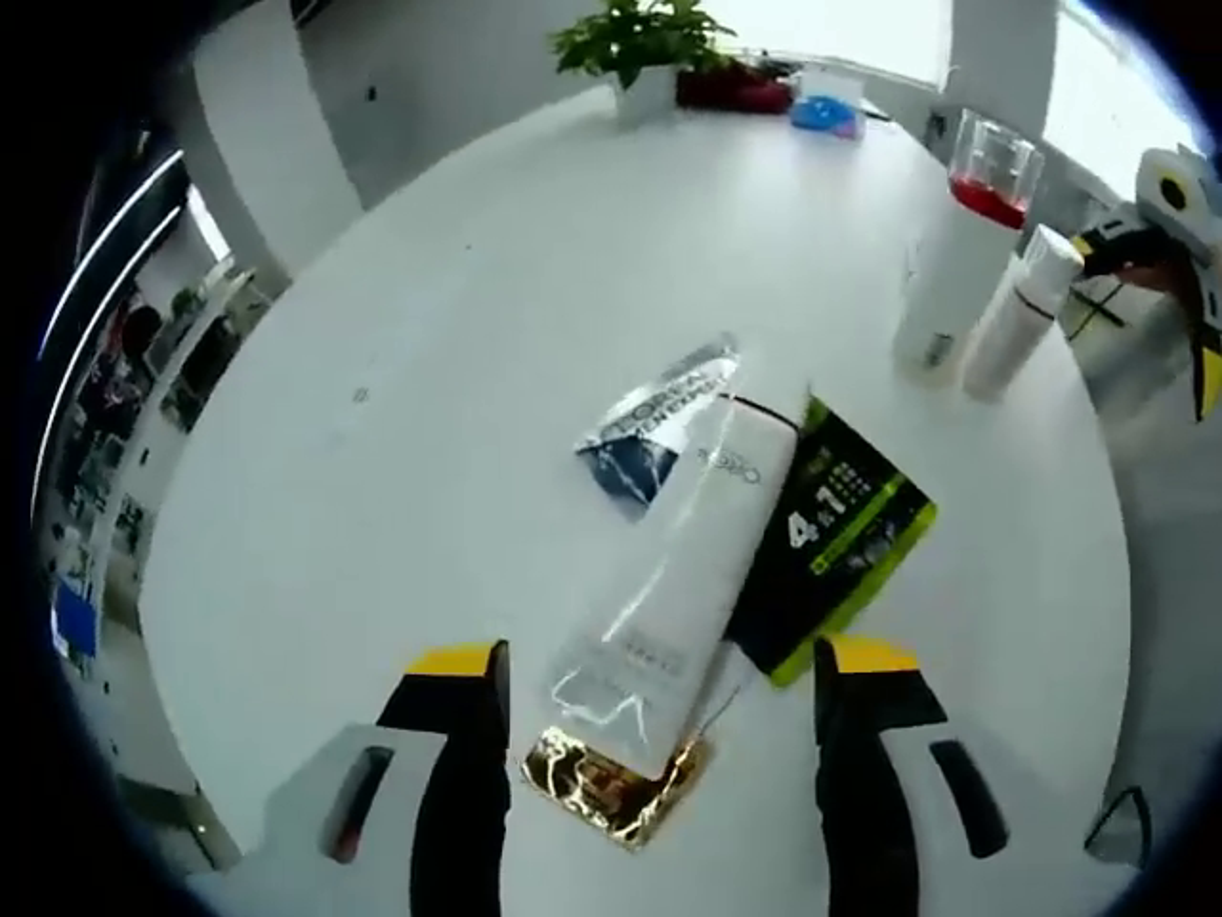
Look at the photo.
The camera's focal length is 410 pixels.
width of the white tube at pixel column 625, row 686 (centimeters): 4.5
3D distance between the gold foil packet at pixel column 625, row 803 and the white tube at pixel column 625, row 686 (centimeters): 5.9
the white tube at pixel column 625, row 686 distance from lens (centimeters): 13.3
